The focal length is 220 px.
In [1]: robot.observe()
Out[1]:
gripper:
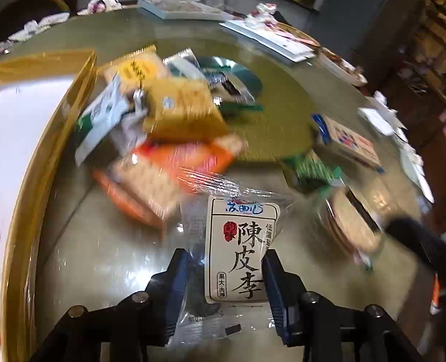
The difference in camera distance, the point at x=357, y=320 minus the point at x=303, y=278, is -132 mm.
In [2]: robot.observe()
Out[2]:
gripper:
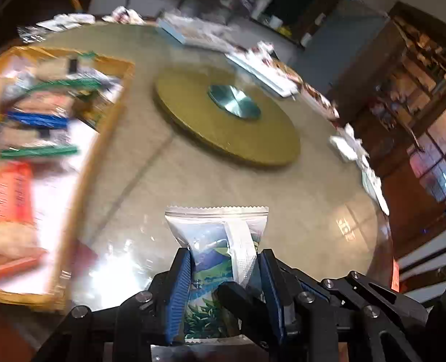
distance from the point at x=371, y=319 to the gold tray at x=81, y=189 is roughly 180 mm
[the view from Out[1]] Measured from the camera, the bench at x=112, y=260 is 155 mm away.
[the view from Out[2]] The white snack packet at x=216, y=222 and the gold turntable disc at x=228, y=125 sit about 269 mm from each other.
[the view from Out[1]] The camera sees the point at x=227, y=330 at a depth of 143 mm.
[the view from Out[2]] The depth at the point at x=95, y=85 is 194 mm.
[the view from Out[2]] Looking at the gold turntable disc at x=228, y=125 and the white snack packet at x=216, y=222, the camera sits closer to the white snack packet.
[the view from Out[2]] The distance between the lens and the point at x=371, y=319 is 58 mm.
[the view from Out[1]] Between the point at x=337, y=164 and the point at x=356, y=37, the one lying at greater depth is the point at x=356, y=37.
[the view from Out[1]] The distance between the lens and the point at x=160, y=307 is 72 mm.
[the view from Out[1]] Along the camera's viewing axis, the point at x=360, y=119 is 450 mm out.
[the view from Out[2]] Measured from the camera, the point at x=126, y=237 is 201 mm away.
